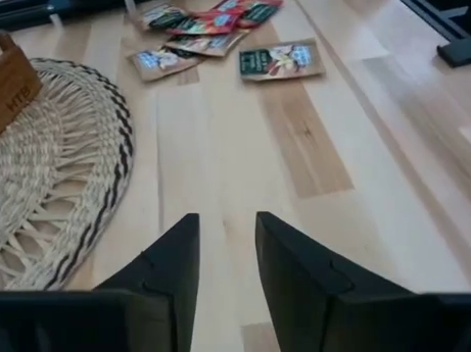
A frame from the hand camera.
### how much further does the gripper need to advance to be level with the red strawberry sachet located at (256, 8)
14 in

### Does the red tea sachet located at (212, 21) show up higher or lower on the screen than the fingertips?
Higher

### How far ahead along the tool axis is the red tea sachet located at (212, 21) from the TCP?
13 in

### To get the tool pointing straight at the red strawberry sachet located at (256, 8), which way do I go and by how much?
Right: 2 in, then up: 4 in

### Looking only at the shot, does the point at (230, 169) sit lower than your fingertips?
No

